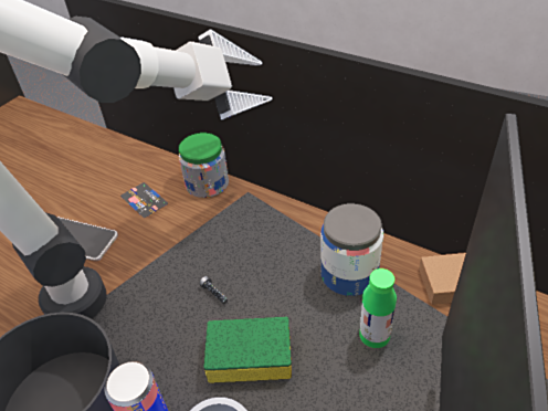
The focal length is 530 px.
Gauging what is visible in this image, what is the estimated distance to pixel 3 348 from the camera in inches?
27.30

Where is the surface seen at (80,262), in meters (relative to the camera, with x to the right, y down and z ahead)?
(-0.271, 0.079, 0.747)

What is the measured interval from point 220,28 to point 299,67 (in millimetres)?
198

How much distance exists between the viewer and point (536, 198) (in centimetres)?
96.5

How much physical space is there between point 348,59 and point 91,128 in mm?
585

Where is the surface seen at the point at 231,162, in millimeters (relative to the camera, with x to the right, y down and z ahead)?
(-111, -111, 1386)

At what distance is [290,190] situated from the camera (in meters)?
1.328

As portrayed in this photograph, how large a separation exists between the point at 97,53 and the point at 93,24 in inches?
2.12

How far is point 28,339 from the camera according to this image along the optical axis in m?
0.717

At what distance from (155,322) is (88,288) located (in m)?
0.113

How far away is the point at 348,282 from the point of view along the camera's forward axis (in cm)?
78.7

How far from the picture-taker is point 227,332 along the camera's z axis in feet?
2.421

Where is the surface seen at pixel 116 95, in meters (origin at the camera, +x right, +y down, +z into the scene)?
(-0.176, -0.123, 0.593)

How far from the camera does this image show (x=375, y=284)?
67.0 centimetres

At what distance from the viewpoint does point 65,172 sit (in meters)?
1.073

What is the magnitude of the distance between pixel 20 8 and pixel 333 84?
0.647 meters

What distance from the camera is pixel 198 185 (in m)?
0.967
